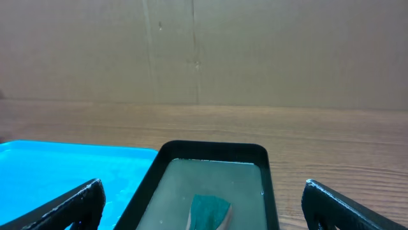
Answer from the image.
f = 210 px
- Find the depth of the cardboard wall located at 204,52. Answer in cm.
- 58.6 cm
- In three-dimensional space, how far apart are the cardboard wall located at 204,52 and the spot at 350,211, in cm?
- 56.2 cm
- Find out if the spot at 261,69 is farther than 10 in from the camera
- Yes
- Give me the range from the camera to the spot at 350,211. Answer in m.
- 0.065 m
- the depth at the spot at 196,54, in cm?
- 59.3 cm
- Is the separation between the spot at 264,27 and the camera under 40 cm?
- No
